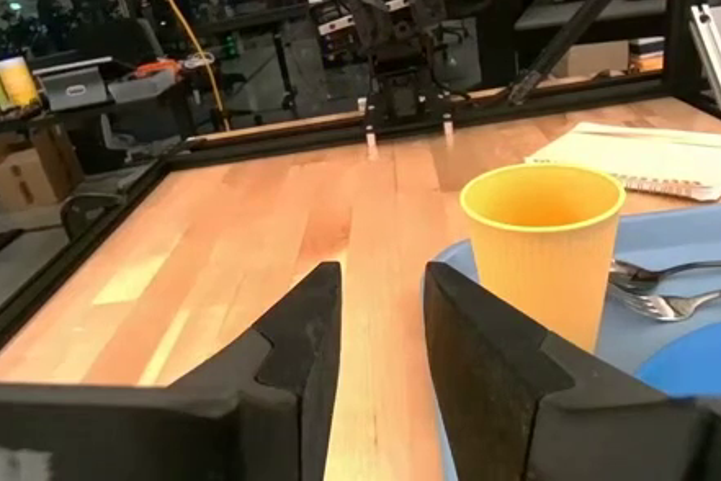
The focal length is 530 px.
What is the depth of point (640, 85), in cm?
77.5
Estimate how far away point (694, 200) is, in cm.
47.7
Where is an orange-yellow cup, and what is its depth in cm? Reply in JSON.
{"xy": [543, 208], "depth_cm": 32.4}
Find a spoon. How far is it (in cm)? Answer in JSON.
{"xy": [638, 278], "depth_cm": 38.2}
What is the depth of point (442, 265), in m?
0.104
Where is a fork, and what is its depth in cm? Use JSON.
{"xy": [666, 308], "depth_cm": 35.4}
